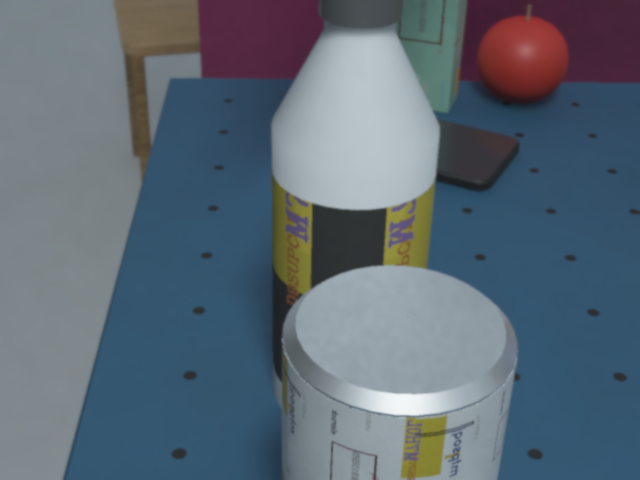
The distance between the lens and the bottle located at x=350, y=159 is 14.0 inches.
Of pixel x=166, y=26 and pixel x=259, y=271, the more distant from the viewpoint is pixel x=166, y=26.
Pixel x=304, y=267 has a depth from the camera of 15.2 inches.
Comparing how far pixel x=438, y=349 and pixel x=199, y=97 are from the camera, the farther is pixel x=199, y=97.
